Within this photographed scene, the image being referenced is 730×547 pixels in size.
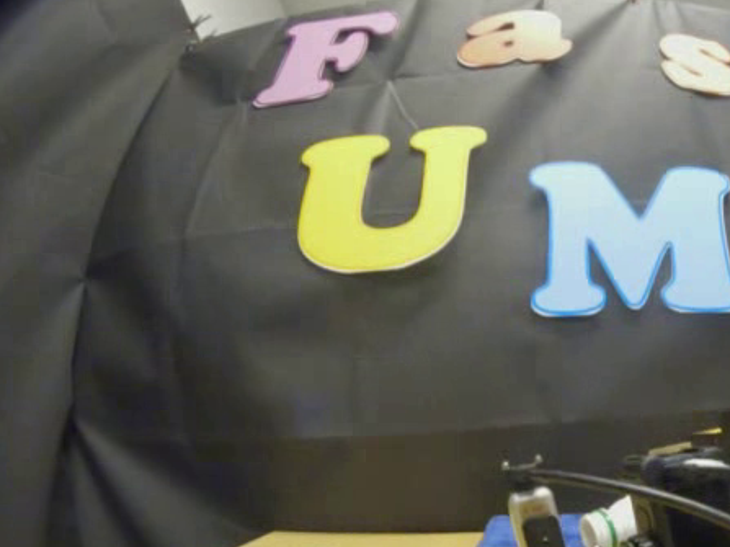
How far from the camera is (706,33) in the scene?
1035 mm

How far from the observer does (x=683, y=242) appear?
797 millimetres

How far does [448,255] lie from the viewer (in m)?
0.91

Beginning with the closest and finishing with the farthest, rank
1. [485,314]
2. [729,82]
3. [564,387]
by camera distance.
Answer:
[564,387]
[485,314]
[729,82]

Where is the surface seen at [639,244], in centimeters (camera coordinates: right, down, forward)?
(46.2, -7.4, 81.8)

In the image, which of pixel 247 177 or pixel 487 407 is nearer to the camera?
pixel 487 407

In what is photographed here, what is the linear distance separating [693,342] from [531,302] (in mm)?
286

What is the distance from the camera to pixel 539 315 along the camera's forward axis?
819 millimetres

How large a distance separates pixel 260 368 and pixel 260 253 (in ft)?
0.81

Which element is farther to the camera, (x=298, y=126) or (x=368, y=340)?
(x=298, y=126)

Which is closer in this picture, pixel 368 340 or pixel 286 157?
pixel 368 340

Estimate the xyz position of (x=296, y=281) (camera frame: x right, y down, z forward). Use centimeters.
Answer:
(-12.9, 1.1, 97.8)

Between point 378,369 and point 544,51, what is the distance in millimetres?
879

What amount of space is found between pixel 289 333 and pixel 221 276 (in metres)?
0.22

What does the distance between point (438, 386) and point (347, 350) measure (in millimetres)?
178

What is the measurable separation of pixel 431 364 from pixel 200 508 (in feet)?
1.83

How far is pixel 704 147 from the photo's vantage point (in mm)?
876

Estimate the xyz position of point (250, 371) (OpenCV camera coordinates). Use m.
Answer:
(-0.217, 0.182, 0.943)

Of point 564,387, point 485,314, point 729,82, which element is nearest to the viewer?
point 564,387

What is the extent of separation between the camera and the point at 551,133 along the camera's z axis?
38.37 inches

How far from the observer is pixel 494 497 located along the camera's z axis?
745 mm

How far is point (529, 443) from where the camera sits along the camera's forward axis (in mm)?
750

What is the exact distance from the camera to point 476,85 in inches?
42.62
